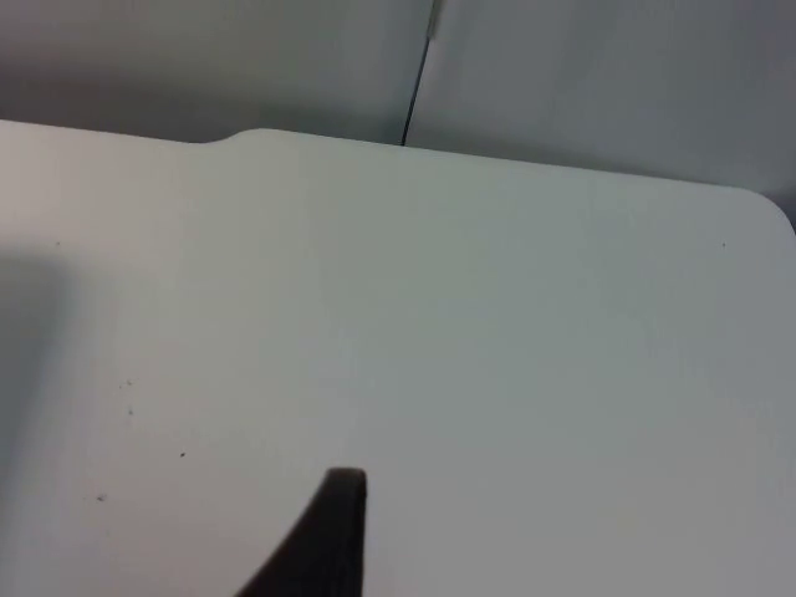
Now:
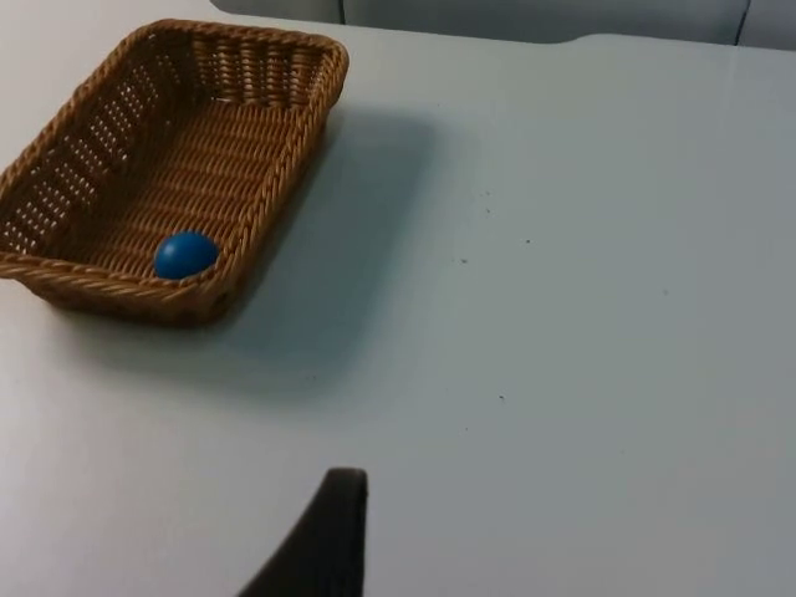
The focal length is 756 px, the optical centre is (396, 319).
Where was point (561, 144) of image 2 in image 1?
[223, 310]
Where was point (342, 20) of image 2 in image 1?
out of view
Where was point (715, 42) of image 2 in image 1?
[384, 139]
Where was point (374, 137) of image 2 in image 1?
out of view
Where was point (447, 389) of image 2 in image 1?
out of view
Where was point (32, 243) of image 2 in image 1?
out of view
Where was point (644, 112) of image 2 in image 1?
[314, 253]
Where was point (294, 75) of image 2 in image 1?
out of view
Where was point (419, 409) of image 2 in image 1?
out of view
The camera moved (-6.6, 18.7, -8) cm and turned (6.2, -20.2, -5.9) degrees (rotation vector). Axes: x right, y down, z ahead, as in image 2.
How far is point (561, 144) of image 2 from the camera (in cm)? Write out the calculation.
Match in image 1: (223, 310)
Lens distortion: small
Corrected for the turn = (223, 310) rotated by (-6.2, 20.2, 5.9) degrees = (490, 388)
Disparity in y = 388 − 144 = 244 px
Pixels from centre = 388 − 319 = 69 px
Depth = (focal length × move down − pixels from centre × move ahead) / disparity = (756 × 18.7 − 69 × (-8)) / 244 = (14137.2 − (-552)) / 244 = 14689.2 / 244 = 60.2 cm
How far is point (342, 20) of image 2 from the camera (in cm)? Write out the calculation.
Match in image 1: out of view, so can't triangulate
Estimated depth ≈ 80.9 cm
